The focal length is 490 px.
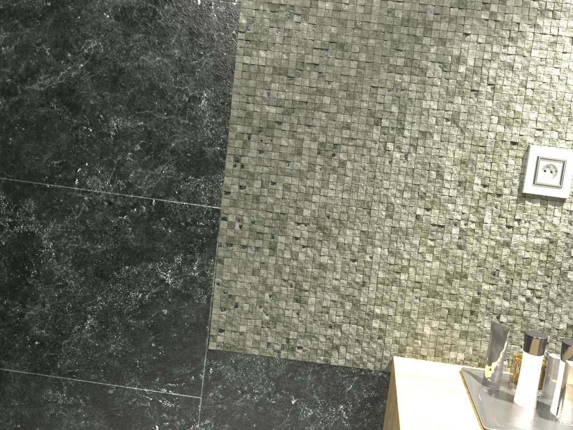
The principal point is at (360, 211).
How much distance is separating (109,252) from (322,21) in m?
0.87

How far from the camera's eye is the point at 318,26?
1.30 metres

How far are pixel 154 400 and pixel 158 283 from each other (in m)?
0.34

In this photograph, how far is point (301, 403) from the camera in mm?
1392

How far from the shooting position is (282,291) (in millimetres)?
1362

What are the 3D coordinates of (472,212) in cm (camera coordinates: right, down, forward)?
(31, 0, 133)

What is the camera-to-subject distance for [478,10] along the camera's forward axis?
1.28 meters

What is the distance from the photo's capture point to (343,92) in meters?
1.31

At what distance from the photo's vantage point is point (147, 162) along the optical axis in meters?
1.35

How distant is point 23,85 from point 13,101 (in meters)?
0.05

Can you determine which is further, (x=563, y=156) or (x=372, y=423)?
(x=372, y=423)

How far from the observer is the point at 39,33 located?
132cm

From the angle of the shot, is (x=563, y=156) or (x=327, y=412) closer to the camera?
(x=563, y=156)

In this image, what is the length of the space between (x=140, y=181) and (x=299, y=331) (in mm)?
604

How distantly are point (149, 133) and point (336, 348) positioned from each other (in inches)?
31.0

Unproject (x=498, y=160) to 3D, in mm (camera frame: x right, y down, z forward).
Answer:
(372, -136, 1309)

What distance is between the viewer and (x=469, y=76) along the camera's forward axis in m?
1.29

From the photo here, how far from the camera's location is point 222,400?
1.40 m

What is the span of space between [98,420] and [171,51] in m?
1.07

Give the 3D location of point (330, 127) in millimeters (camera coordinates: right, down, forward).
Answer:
(-79, -227, 1320)

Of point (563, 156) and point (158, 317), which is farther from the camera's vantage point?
point (158, 317)
